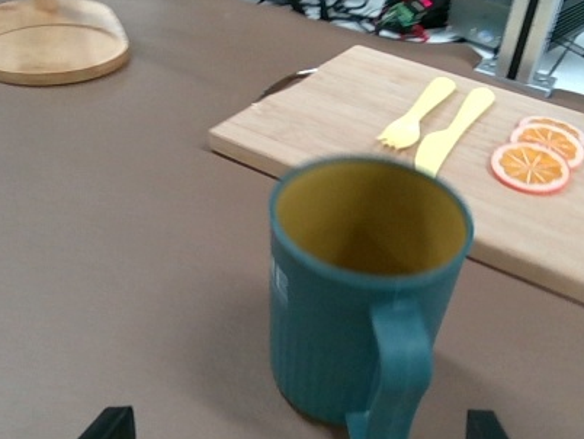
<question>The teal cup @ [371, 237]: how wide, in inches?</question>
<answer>Approximately 2.7 inches.</answer>
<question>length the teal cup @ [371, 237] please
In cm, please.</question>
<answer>Approximately 11.8 centimetres.</answer>
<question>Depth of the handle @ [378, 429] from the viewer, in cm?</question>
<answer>Approximately 20.6 centimetres.</answer>
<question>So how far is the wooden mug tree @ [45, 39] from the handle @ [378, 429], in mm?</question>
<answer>Approximately 518 millimetres.</answer>
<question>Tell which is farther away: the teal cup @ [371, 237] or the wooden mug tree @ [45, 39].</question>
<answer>The wooden mug tree.</answer>
